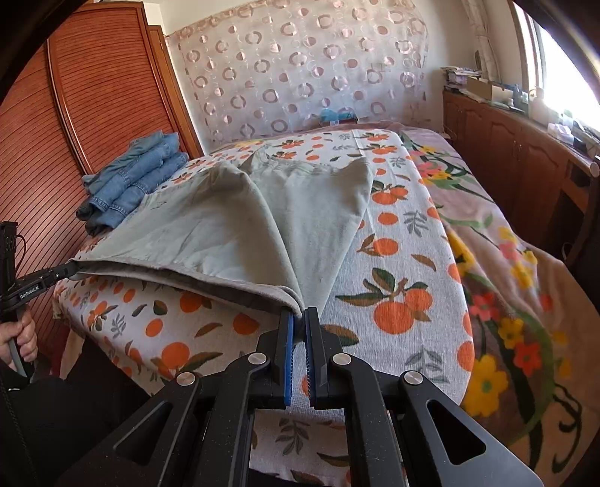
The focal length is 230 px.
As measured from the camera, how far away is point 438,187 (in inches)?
26.69

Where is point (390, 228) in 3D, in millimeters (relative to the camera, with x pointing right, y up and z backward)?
(79, 23, -185)

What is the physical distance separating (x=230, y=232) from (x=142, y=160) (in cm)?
41.8

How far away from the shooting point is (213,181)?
28.6 centimetres

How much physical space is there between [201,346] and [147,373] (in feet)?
0.206

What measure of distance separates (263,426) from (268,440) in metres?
0.012

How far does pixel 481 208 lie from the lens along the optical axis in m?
0.552

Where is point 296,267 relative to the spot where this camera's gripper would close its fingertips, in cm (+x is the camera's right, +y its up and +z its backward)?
(-0.2, 2.8, -3.9)

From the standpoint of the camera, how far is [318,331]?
0.095m

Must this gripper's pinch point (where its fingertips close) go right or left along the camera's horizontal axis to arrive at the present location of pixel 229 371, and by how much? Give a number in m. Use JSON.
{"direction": "left", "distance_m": 0.024}

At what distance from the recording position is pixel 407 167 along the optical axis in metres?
0.259

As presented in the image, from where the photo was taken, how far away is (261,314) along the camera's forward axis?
0.487 feet

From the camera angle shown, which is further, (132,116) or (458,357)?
(132,116)

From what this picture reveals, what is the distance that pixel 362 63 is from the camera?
1.395 meters

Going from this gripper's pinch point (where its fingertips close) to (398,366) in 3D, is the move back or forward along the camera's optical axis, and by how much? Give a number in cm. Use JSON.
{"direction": "back", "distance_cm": 2.1}

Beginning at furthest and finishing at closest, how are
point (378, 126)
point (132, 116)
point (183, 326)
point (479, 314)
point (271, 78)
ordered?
1. point (271, 78)
2. point (378, 126)
3. point (132, 116)
4. point (479, 314)
5. point (183, 326)

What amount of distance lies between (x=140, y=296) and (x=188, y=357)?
0.099m

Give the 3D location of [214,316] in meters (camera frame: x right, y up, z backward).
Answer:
(-0.061, -0.045, -0.160)

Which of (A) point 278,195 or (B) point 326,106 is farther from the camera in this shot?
(B) point 326,106

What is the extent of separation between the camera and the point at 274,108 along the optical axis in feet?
6.055

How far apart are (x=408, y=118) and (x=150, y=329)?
2247mm

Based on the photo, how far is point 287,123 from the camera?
1.940 m

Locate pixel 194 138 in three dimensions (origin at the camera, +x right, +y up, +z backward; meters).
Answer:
(-1.093, 1.242, -2.040)

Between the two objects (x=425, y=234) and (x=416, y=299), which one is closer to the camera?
(x=416, y=299)

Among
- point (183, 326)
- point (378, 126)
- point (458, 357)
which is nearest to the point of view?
point (458, 357)

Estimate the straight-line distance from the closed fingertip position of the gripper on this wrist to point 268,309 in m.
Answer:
0.025

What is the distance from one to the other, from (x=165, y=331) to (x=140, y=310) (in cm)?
4.7
